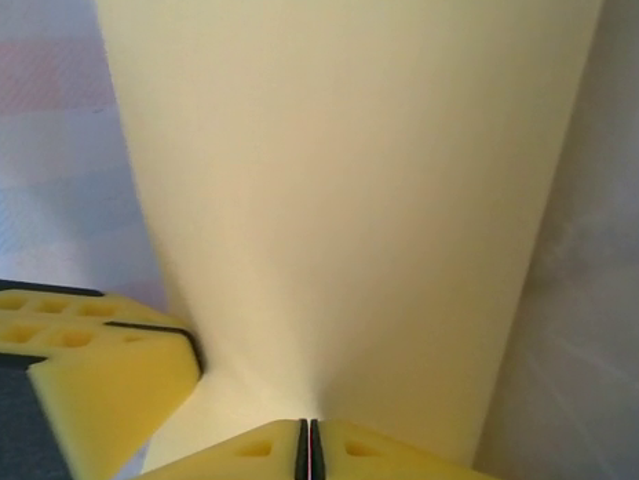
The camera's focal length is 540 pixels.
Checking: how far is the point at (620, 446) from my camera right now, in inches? 2.5in, roughly.
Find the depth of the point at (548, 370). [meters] I'd estimate 0.068m.
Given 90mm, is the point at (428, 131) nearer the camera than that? Yes
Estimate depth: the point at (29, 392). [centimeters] It's roughly 11.2cm from the lens.
